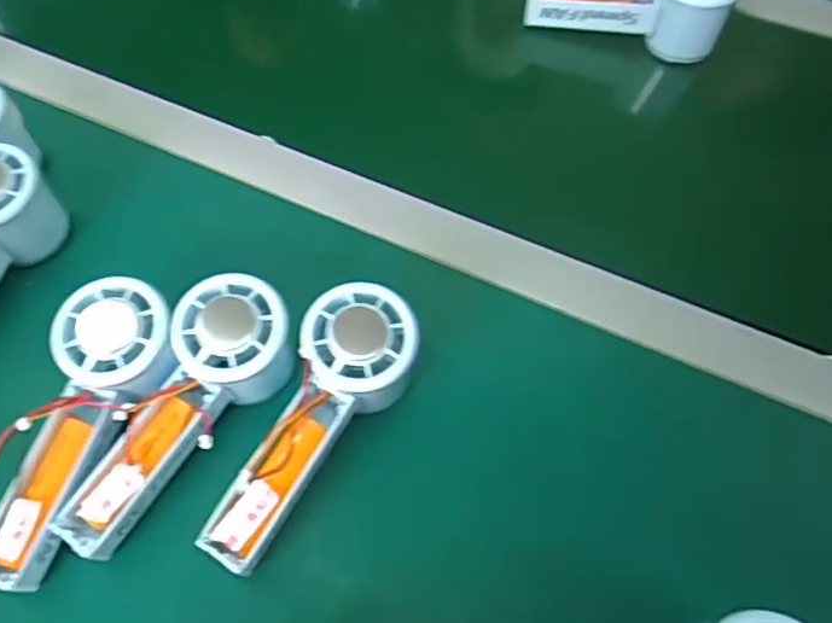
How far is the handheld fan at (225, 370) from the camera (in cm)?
35.2
